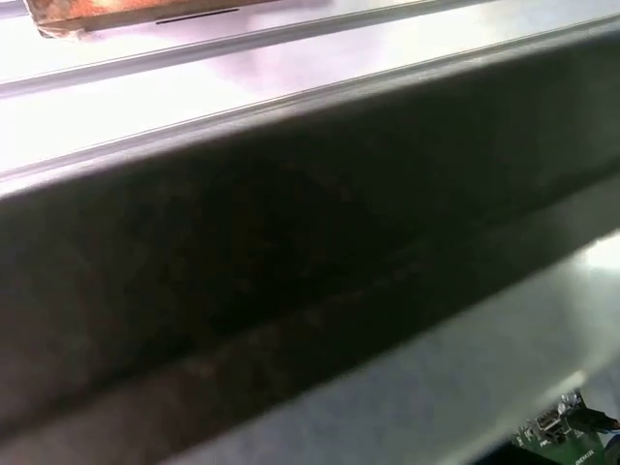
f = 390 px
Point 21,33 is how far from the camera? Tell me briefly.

Point 21,33 is at a depth of 6.9 inches.

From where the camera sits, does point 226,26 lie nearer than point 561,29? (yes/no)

Yes.

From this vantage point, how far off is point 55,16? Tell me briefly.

From where the picture was taken, point 55,16 is about 6.9 inches away.

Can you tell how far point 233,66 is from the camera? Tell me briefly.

The distance between the lens and point 233,66 is 7.9 inches.

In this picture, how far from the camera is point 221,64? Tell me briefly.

In camera coordinates, point 221,64 has a depth of 7.9 inches.

